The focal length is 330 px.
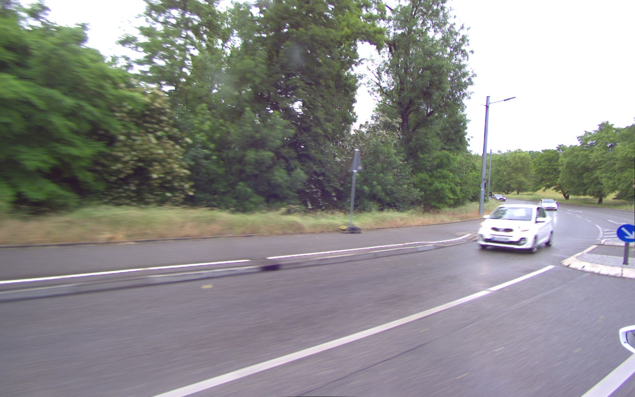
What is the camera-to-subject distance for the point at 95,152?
36.4 ft

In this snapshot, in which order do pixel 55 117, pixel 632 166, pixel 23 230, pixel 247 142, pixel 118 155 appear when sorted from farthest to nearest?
pixel 632 166
pixel 247 142
pixel 118 155
pixel 55 117
pixel 23 230

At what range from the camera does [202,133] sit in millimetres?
13525

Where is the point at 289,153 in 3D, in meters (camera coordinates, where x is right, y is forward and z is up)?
(-1.45, 15.54, 2.19)

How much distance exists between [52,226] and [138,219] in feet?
5.64

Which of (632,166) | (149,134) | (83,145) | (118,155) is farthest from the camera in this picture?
(632,166)

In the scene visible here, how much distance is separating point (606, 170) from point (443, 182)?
37289mm

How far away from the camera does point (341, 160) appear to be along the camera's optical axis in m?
18.7

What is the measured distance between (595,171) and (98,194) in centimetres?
6041

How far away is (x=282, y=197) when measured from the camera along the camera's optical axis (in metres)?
15.3

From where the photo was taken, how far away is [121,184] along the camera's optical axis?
11856 mm

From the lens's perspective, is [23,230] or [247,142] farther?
[247,142]

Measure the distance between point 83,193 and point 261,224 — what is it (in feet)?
23.6

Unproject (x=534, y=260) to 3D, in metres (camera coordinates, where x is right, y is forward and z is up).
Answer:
(5.51, 8.37, -1.47)

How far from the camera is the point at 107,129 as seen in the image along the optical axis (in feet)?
35.8

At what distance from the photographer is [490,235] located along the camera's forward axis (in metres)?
11.0

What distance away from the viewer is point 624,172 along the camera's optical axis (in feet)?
140

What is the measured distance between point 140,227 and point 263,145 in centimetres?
657

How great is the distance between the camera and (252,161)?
13.8 metres

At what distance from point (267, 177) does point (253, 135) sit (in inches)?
92.0

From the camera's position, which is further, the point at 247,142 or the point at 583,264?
the point at 247,142

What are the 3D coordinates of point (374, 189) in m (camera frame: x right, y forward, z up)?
(3.02, 18.03, 0.64)

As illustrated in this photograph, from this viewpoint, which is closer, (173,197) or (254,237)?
(254,237)
